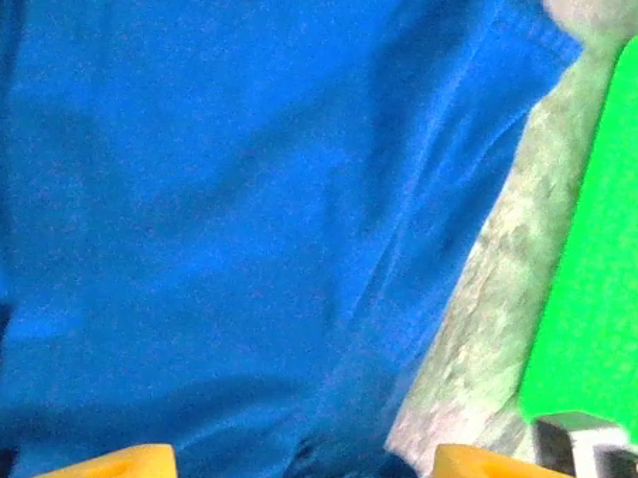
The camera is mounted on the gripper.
1. Quick one: how much further out is the point at (493, 296) than the point at (293, 212)? Answer in a sentence.
With the point at (293, 212) set to zero depth, the point at (493, 296) sits at 169 mm.
2. Quick one: how much further out is the point at (344, 119) than the point at (201, 2)? Answer in a sentence.
With the point at (201, 2) set to zero depth, the point at (344, 119) sits at 45 mm.
3. Quick one: how much further out is the point at (559, 163) than the point at (340, 198)? Answer in a sentence.
With the point at (340, 198) set to zero depth, the point at (559, 163) sits at 185 mm.
4. Report the depth value at the point at (351, 163). Answer in a sentence.
The point at (351, 163) sits 199 mm from the camera.
5. I'm wondering how far the point at (293, 212) is from the point at (201, 2). Answer in a sentence.
The 3D distance between the point at (201, 2) and the point at (293, 212) comes to 70 mm.
